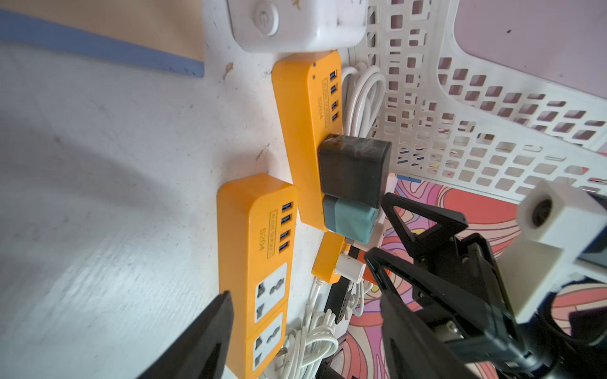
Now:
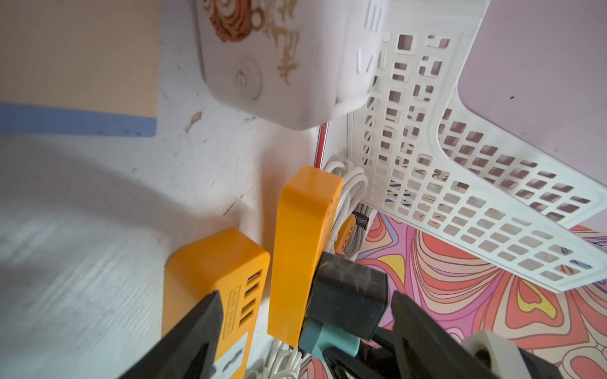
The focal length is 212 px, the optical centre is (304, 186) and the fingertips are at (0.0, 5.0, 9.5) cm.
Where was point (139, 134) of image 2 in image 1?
[194, 74]
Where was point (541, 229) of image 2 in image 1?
[553, 151]
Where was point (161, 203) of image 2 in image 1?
[211, 138]
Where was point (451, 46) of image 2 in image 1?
out of view
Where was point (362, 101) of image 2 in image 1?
[361, 33]
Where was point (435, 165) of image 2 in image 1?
[440, 109]
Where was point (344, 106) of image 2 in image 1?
[345, 32]
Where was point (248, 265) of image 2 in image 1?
[281, 192]
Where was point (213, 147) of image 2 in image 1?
[243, 94]
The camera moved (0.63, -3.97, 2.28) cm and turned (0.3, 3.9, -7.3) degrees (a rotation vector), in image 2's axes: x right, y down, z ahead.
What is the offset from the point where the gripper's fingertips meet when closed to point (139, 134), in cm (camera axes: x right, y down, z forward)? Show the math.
In image 1: (194, 74)
Lens distortion: small
With the camera's turn undone = (194, 74) rotated by (-0.3, -3.9, 7.3) degrees = (191, 57)
Disparity in y = 57 − 134 = -77 px
Pixels from centre = 57 − 186 = -129 px
Depth = (focal length × move down − pixels from centre × move ahead) / disparity = (212 × (-3.97) − (-129) × 2.28) / (-77) = (-841.64 − (-294.12)) / (-77) = -547.52 / (-77) = 7.1 cm
Right of the camera ≈ -5.6 cm
Down from the camera ≈ -1.6 cm
Offset = (right, down, depth) − fingertips = (-5.6, -1.6, 7.1) − (0.0, 5.0, 9.5) = (-5.6, -6.6, -2.4) cm
Between the fingers? no
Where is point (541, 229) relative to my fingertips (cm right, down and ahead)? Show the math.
In image 1: (553, 151)
Lens distortion: small, but non-square pixels can throw off triangulation
Estimated depth ≈ 21.1 cm
Right of the camera ≈ 23.7 cm
Down from the camera ≈ 4.0 cm
Offset = (right, down, depth) − fingertips = (23.7, 4.0, 21.1) − (0.0, 5.0, 9.5) = (23.7, -1.0, 11.6) cm
Between the fingers? no
